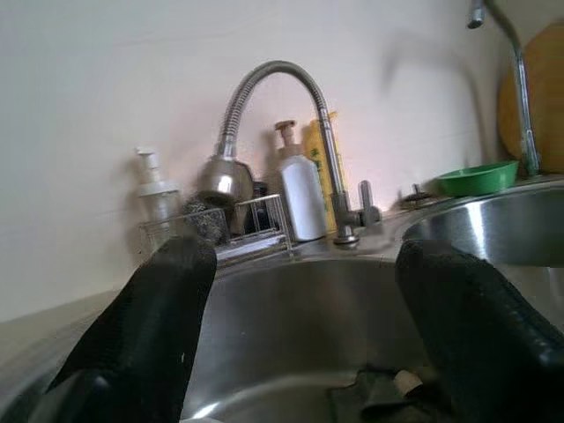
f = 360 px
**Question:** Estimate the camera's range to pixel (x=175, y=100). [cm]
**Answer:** 54.7 cm

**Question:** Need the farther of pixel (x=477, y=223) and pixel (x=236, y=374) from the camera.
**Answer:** Pixel (x=477, y=223)

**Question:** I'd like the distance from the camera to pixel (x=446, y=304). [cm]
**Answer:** 7.7 cm

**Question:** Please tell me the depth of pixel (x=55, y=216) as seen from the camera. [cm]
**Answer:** 49.4 cm

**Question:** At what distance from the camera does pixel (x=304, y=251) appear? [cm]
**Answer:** 52.8 cm

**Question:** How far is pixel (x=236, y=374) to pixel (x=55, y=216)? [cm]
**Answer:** 32.8 cm

